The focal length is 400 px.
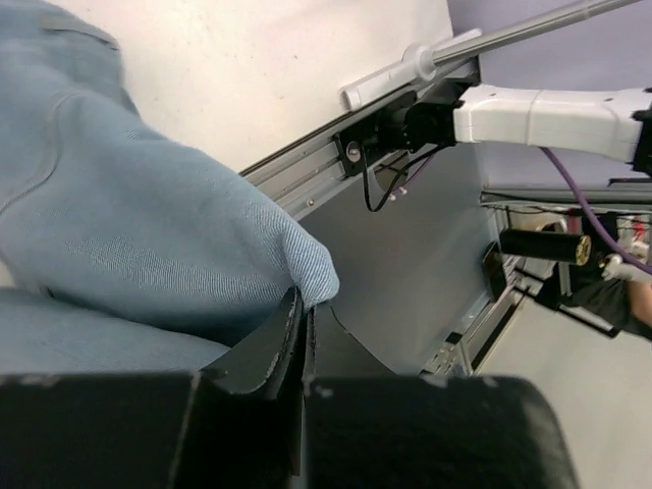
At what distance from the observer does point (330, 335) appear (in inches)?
3.76

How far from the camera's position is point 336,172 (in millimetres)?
580

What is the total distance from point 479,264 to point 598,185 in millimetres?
278

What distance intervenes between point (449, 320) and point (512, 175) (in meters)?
0.333

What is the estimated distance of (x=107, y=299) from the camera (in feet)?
0.664

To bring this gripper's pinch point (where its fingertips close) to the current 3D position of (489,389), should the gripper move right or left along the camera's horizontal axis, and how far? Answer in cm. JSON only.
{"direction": "right", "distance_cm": 1.9}

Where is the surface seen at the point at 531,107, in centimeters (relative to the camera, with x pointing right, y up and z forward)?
(22.9, 15.6, 43.9)

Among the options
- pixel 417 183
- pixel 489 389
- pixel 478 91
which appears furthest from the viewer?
pixel 417 183

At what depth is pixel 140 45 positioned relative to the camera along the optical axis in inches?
15.28

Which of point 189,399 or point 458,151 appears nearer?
point 189,399

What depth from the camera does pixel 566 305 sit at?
1.518m

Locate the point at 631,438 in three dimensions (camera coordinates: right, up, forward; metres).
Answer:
(1.530, -0.944, 1.973)

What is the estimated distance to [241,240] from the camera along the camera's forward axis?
0.538ft

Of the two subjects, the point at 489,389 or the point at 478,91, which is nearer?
the point at 489,389

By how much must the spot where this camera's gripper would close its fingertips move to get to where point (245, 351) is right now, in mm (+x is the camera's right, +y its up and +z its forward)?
(-12, -5, -63)

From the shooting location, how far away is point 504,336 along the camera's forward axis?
104.10 inches

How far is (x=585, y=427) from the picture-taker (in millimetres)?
2089

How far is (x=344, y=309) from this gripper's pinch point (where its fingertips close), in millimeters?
488

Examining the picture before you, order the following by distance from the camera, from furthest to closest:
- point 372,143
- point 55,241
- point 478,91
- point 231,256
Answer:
point 372,143, point 478,91, point 55,241, point 231,256

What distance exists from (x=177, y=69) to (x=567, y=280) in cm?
141.3

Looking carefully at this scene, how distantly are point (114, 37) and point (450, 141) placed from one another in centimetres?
39.3

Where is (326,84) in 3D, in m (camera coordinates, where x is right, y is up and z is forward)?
(0.004, 0.225, 0.546)

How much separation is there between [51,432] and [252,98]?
0.489 m

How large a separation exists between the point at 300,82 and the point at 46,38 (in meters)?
0.280

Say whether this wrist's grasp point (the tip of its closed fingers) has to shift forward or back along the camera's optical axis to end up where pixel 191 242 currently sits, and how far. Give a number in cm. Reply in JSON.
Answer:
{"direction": "forward", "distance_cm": 3.0}

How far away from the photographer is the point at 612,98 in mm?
408

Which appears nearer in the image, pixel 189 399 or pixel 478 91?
pixel 189 399
